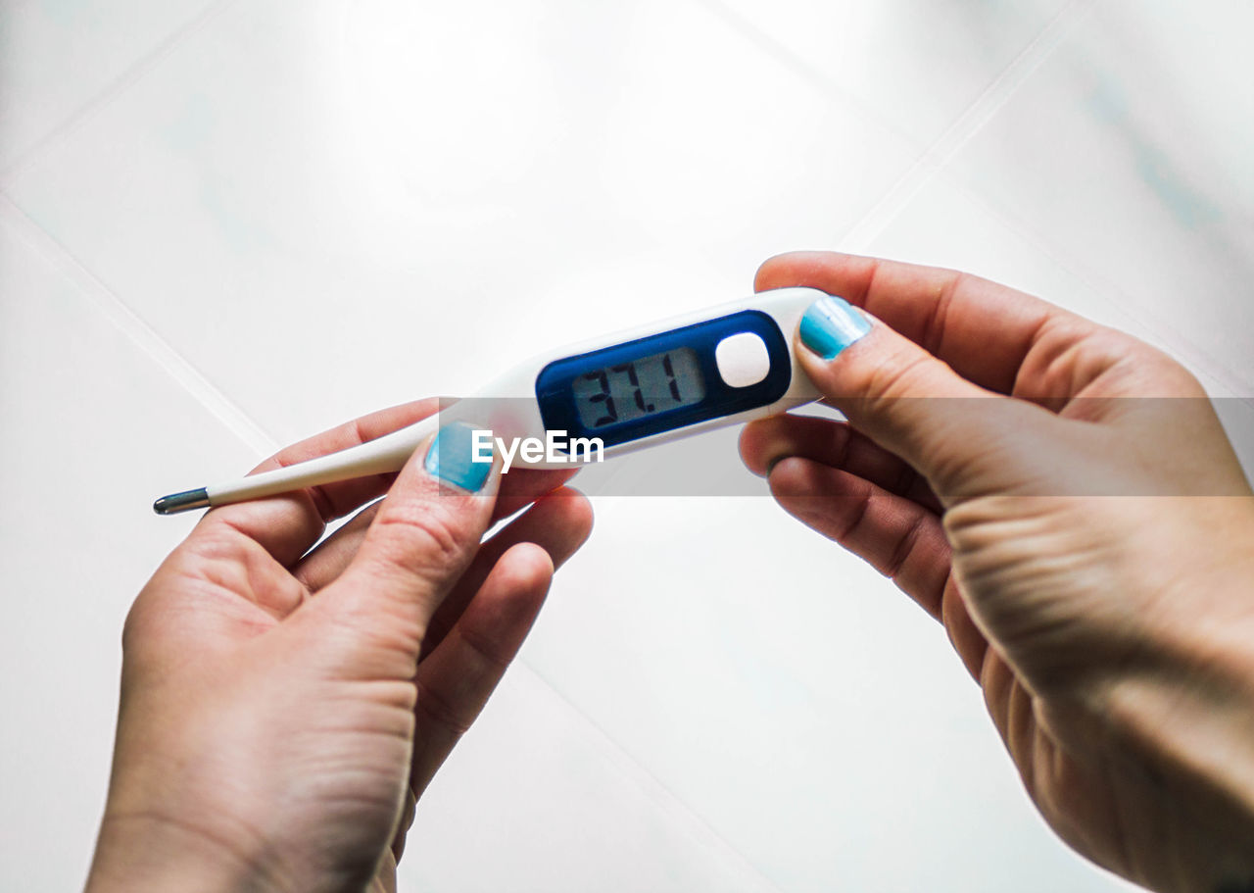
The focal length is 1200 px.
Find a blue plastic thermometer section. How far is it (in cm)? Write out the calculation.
Position in the image: (658, 382)
Edges: (541, 408), (787, 353)
Size in pixels = √((787 - 541)² + (408 - 353)²) = 252 px
Actual size ≈ 4.6 cm
Distance = focal length × actual size / size in pixels = 1200 × 4.6 / 252 = 21.9 cm
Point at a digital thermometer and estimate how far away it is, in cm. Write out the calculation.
Position in the image: (595, 394)
Edges: (153, 504), (820, 294)
Size in pixels = √((820 - 153)² + (504 - 294)²) = 699 px
Actual size ≈ 12.7 cm
Distance = focal length × actual size / size in pixels = 1200 × 12.7 / 699 = 21.8 cm
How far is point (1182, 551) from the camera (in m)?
0.18
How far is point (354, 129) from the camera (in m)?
0.30
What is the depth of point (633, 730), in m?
0.26
